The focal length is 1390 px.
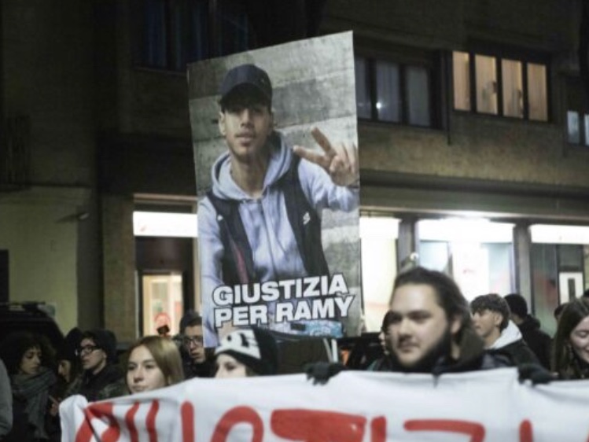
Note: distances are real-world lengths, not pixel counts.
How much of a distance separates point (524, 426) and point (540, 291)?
2372 cm

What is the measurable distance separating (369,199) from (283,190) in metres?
15.7

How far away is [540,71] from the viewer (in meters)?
28.0

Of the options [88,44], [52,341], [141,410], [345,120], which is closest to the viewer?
[141,410]

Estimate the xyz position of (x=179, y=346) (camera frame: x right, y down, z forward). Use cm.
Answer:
(-91, 100, 1104)

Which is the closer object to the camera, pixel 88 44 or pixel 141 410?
pixel 141 410

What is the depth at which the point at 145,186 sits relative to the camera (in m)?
20.2

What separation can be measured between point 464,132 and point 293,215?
707 inches

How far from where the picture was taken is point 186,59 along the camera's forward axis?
68.3 feet

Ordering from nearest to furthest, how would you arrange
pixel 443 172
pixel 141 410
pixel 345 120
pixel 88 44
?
pixel 141 410, pixel 345 120, pixel 88 44, pixel 443 172

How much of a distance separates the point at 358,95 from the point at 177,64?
421 cm

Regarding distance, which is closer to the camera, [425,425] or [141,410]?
[425,425]

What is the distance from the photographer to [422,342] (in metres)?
4.58

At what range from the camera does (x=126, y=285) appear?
1970 cm

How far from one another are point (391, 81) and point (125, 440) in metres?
19.4

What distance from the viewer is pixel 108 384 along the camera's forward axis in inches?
330

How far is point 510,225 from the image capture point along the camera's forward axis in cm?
2729

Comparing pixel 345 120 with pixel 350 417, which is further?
pixel 345 120

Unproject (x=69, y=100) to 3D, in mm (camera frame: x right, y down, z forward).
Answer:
(-3160, -1696, 19480)

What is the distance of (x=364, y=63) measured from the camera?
947 inches

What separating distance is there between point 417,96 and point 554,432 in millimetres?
20979

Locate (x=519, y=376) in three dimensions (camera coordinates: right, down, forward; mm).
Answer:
(748, 516, 4610)

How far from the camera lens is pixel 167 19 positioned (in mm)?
20622
